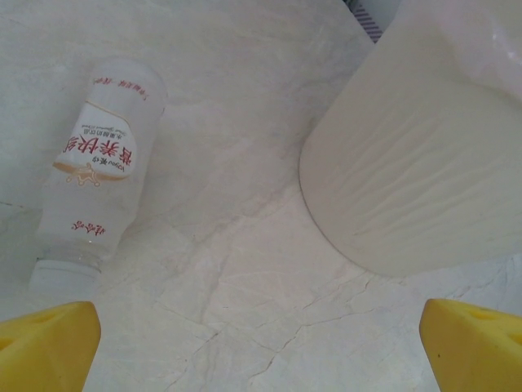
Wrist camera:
* **the bottle left/right of gripper:** left
* **fingertips to the bottle along approach axis:** 0.133 meters
